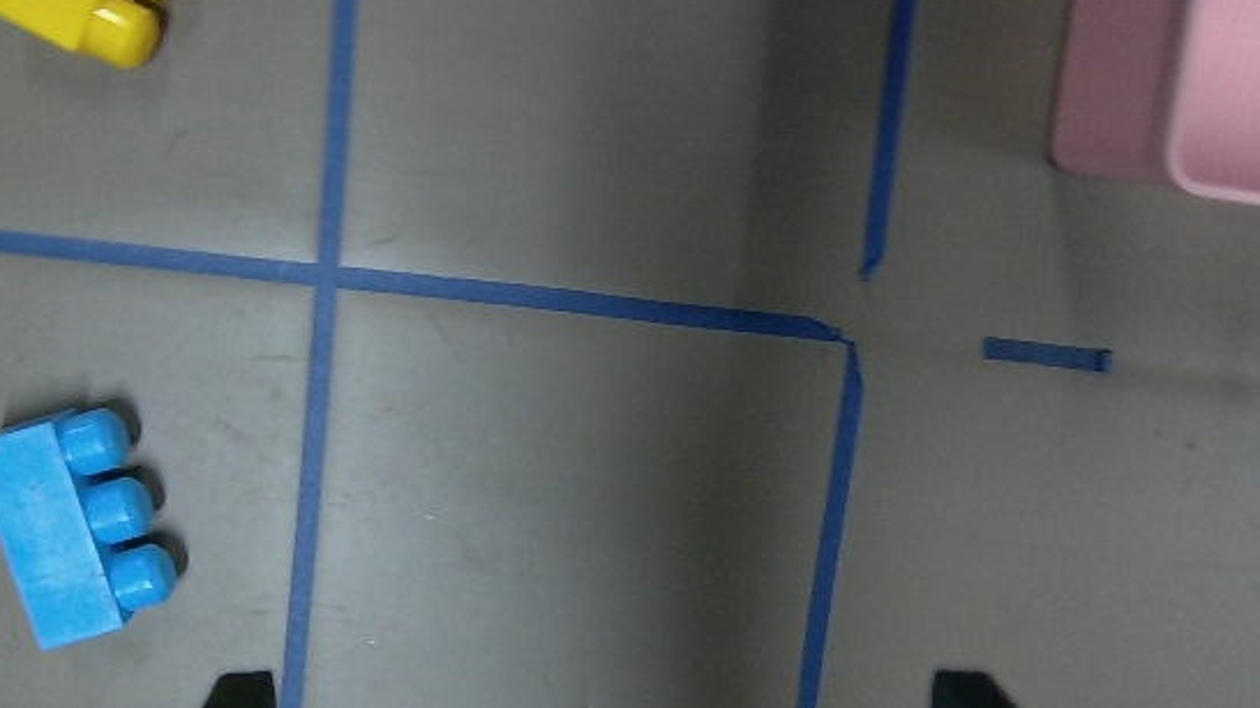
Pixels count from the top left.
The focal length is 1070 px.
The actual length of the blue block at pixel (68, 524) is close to 9.7 cm.
